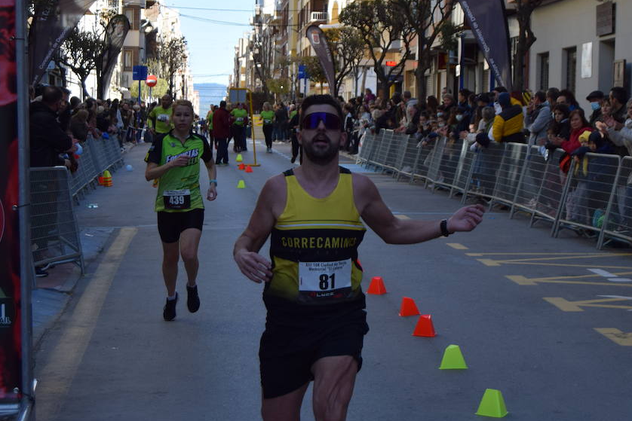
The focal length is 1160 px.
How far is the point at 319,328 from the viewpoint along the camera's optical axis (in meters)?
4.77

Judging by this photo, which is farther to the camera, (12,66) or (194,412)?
(194,412)

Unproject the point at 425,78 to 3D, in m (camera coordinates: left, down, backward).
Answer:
(-4.74, -5.70, -49.84)

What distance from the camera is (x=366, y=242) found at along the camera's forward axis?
1440 centimetres

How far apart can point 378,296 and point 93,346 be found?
9.84 ft

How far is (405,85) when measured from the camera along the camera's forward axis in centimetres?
5561

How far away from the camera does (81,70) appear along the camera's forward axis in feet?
169

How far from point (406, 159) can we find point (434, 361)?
17.8 metres

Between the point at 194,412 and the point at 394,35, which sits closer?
the point at 194,412

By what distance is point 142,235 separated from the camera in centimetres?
1524

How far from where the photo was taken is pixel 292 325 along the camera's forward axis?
480 cm

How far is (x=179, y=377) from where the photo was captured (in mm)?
7347

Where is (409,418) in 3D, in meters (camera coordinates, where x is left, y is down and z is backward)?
(-0.51, 1.14, -6.40)

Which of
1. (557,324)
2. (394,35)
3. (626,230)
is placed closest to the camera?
(557,324)

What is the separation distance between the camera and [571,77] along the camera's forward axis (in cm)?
3033

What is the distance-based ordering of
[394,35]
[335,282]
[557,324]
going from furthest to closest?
[394,35]
[557,324]
[335,282]

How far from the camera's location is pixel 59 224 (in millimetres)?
11565

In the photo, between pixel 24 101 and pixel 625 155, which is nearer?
pixel 24 101

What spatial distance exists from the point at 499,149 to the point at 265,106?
3279cm

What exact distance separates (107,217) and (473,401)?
461 inches

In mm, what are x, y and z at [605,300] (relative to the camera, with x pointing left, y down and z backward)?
(-2570, 794, -10309)

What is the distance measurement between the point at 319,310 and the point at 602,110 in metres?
11.0

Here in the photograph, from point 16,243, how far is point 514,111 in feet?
44.4
